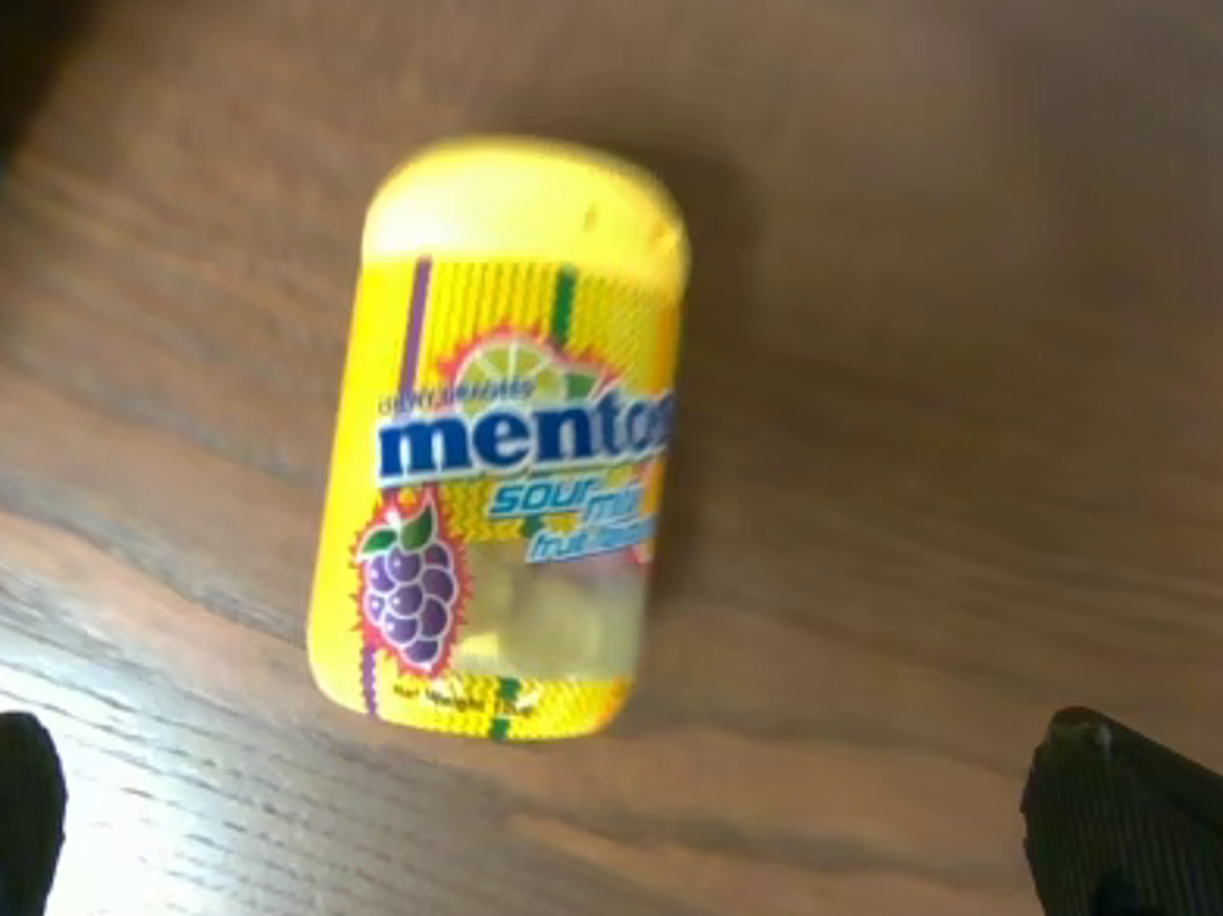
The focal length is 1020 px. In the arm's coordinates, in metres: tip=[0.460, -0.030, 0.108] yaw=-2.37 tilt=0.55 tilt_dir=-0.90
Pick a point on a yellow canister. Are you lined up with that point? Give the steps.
Yellow canister: pixel (480, 601)
Spot straight below the gripper: (505, 697)
Offset right in the image ≈ -0.004 m
Offset up in the image ≈ 0.014 m
Image right, in the arm's axes = (cos(yaw), sin(yaw)) = (cos(-2.37), sin(-2.37)) = (-0.717, -0.697)
Image up, in the arm's axes = (-sin(yaw), cos(yaw)) = (0.697, -0.717)
Move = offset right × image right + offset up × image up = -0.004 × (-0.717, -0.697) + 0.014 × (0.697, -0.717) = (0.013, -0.007) m
Goal = tip + move = (0.460, -0.030) + (0.013, -0.007) = (0.473, -0.037) m
Length of the move = √(0.013² + (-0.007)²) = 0.015 m
Lined up (within 0.02 m)? 0.015 < 0.02, so yes
